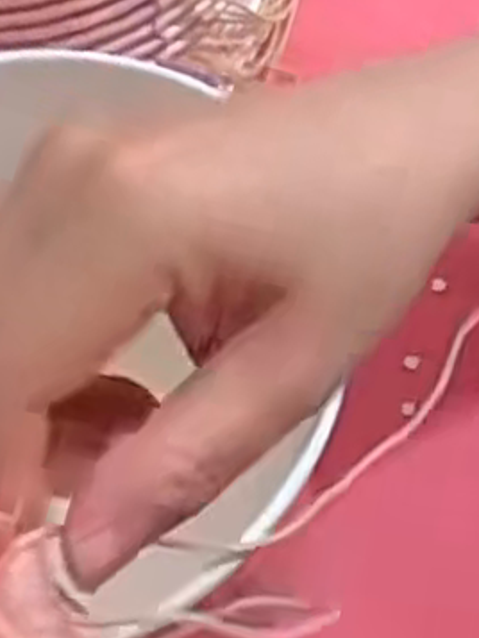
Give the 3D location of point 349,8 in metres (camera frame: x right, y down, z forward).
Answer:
(0.047, -0.134, 0.514)

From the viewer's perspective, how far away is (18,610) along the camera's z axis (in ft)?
0.676

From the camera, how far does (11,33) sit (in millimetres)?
412

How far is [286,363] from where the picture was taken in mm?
227

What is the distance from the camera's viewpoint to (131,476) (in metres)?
0.221

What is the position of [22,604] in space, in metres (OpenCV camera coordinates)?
(-0.035, 0.047, 0.207)

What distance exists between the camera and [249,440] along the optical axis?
22.5 cm

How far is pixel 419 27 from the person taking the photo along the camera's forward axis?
1.688ft

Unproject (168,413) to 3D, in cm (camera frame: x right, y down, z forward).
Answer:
(-1.2, 1.7, 22.2)

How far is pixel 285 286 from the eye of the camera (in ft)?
0.733

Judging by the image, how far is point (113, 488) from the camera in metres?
0.221

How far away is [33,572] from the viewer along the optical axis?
21.1 centimetres
